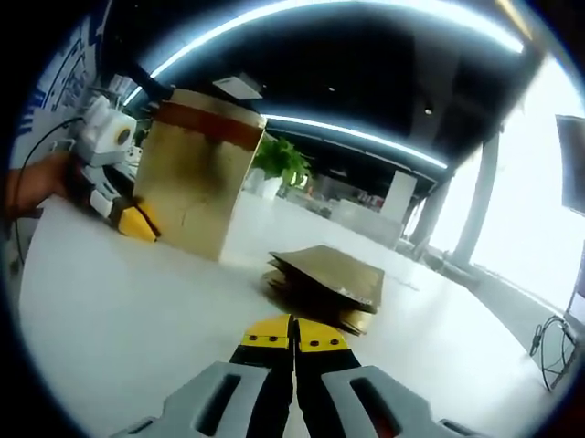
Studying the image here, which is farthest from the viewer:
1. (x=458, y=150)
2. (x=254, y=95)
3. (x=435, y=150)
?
(x=254, y=95)

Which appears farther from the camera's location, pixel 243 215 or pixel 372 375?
pixel 243 215

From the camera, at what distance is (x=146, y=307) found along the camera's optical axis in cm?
9.4

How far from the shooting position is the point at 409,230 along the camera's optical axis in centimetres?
475.1

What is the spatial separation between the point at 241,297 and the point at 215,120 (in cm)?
17.0

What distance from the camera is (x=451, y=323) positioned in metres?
0.255

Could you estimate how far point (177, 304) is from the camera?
0.116 metres

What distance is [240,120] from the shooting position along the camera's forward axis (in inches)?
6.38

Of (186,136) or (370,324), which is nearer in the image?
(186,136)

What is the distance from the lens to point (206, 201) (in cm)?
18.0

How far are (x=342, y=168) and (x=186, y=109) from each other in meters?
6.078

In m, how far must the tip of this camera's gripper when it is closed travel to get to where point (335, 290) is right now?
0.043

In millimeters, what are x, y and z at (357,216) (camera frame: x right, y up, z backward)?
(363, 49, -1197)

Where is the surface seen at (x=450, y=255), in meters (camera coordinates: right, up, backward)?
(1.966, -0.402, -1.980)

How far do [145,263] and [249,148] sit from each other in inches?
5.88

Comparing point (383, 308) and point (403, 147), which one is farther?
point (403, 147)

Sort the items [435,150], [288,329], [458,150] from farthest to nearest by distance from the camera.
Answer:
[435,150] > [458,150] > [288,329]

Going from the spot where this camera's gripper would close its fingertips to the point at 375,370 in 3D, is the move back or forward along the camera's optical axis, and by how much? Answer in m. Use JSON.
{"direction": "back", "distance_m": 0.073}

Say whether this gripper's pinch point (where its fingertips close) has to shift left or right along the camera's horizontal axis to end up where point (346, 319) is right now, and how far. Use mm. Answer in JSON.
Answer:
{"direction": "right", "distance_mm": 31}

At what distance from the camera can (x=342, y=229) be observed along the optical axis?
98.3 centimetres

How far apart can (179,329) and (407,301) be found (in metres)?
0.362

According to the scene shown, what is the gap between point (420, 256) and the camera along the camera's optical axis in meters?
2.232

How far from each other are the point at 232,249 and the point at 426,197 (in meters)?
5.582

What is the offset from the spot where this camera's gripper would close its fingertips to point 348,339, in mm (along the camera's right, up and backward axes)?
(34, -54, -29)

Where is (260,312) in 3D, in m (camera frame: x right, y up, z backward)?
(-0.035, -0.076, -0.154)

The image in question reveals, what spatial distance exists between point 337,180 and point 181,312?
20.335 feet

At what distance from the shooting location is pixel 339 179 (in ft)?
19.581
